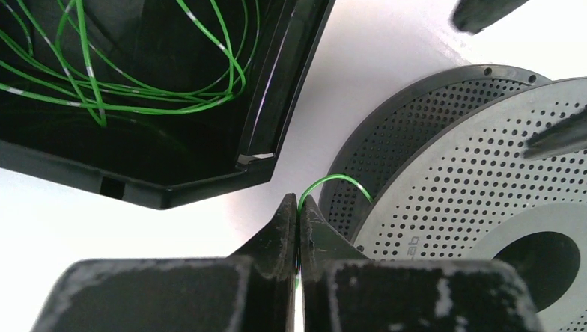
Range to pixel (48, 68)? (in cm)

About 15.6 cm.

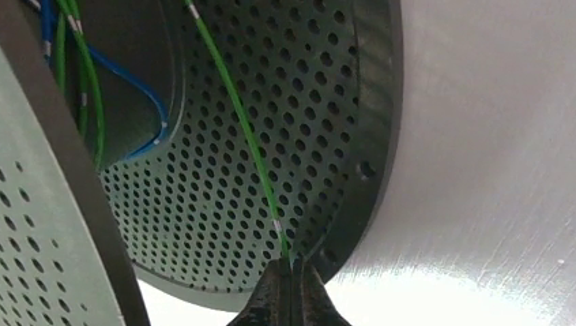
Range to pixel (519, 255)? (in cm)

About 11.3 cm.

